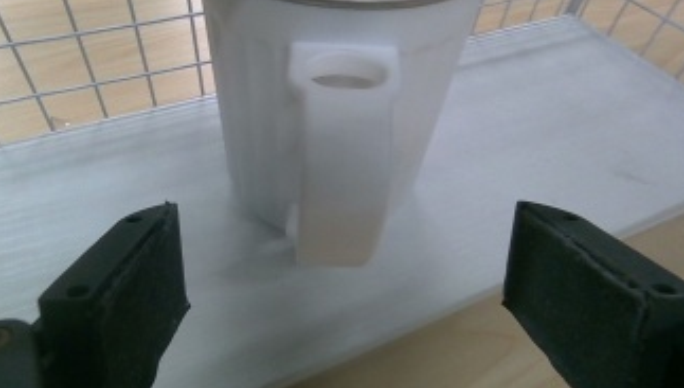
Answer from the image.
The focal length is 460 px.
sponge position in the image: No sponge in view
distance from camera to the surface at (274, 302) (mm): 166
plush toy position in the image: Plush toy not found
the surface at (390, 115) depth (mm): 104
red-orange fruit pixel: Not visible
